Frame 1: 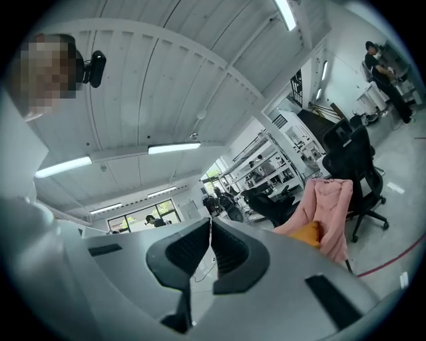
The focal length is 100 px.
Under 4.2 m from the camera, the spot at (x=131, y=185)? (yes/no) Yes
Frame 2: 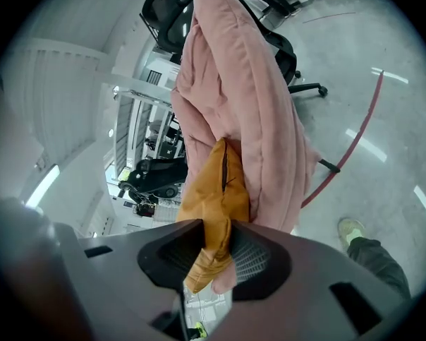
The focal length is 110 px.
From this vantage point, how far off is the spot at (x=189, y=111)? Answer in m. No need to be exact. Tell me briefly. Close to 0.5 m.
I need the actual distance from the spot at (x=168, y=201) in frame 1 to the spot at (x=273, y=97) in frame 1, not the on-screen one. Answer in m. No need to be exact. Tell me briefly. Somewhere around 6.3 m.
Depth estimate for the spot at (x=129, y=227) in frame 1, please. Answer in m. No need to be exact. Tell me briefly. Roughly 3.6 m.
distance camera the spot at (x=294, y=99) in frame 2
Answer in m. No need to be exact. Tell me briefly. Its depth is about 0.7 m.
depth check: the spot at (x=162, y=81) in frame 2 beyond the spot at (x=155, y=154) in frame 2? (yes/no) Yes
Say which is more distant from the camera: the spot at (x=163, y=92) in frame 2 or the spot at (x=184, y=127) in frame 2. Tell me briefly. Probably the spot at (x=163, y=92) in frame 2.
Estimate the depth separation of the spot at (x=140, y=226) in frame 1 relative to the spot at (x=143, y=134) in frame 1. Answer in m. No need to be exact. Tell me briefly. Around 2.2 m, I think.
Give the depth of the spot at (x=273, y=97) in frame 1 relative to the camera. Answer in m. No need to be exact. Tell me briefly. Approximately 2.2 m.
